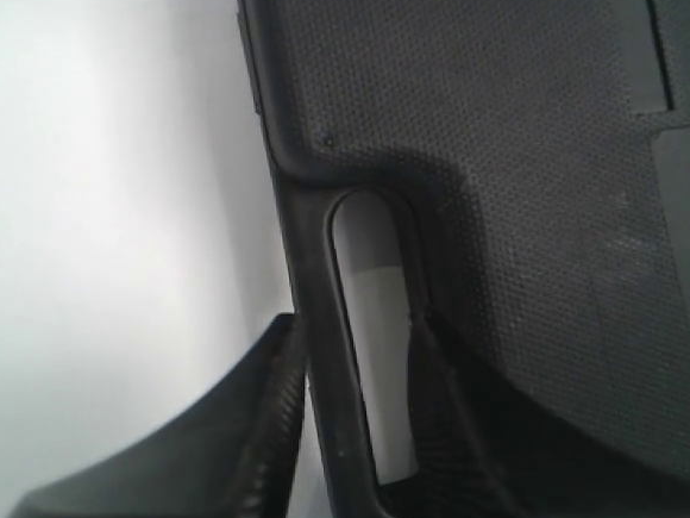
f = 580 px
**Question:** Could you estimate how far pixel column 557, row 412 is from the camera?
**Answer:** ~15.9 cm

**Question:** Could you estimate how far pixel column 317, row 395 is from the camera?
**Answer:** ~16.3 cm

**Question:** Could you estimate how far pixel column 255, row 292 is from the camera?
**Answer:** ~20.0 cm

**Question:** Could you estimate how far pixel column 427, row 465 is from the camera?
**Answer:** ~10.7 cm

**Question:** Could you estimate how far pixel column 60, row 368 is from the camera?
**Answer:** ~19.2 cm

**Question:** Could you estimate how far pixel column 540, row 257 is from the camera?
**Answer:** ~15.8 cm

